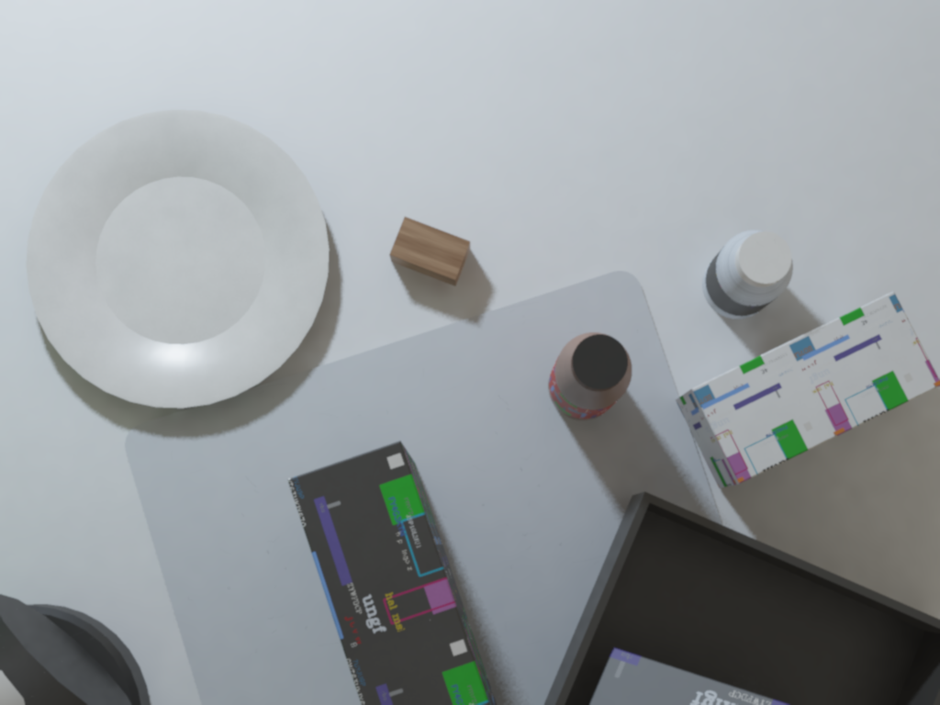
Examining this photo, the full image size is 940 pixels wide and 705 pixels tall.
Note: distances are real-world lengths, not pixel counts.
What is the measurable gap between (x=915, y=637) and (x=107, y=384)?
0.52 meters

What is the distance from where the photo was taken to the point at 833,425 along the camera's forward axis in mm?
945

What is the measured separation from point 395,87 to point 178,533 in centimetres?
31.1

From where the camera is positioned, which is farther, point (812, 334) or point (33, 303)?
point (33, 303)

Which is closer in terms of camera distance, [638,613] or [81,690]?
[81,690]

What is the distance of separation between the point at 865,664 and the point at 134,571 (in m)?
0.45

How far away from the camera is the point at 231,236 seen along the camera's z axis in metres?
1.03

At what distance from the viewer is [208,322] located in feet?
3.36

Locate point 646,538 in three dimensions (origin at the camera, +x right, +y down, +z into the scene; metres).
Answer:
(0.108, 0.114, 1.011)

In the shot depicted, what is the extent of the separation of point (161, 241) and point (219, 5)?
158 mm

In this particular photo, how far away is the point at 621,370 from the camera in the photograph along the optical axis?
88.7 cm

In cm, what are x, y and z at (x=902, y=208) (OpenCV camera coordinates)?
(27.3, -9.1, 104.0)

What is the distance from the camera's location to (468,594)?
1010 millimetres

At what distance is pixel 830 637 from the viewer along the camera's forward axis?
3.294ft

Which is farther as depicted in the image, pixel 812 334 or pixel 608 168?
pixel 608 168

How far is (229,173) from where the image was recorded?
3.386 feet

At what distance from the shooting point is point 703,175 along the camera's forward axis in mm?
1042
